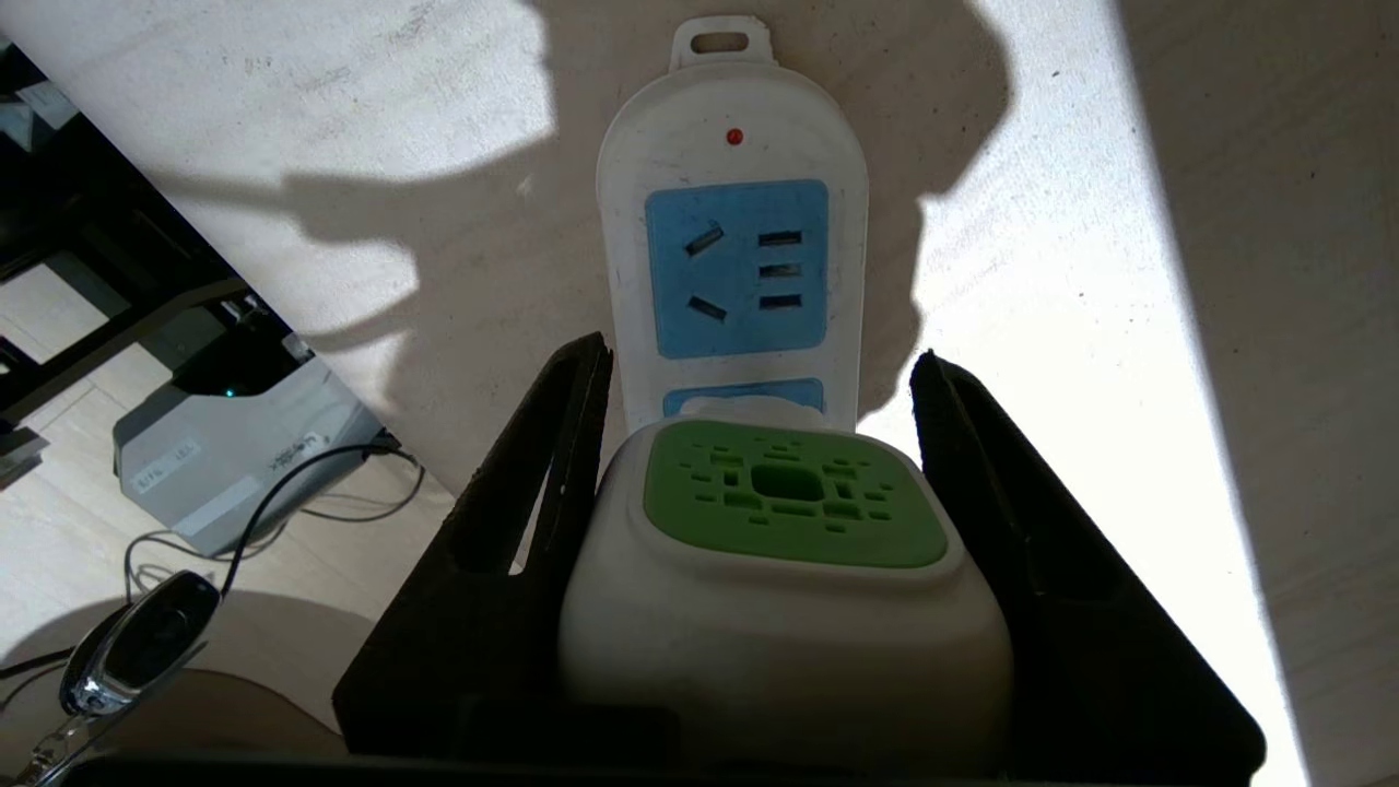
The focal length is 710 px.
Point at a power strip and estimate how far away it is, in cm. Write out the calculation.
Position in the image: (730, 162)
Endpoints: (603, 223), (866, 222)
Apparent span = sqrt((866 - 603)^2 + (223 - 222)^2) = 263 px
True span ≈ 5.4 cm
Distance from the camera = focal length * true span / apparent span = 710 * 5.4 / 263 = 14.6 cm
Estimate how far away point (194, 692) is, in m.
1.327
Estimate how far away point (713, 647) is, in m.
0.069
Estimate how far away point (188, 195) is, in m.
0.167
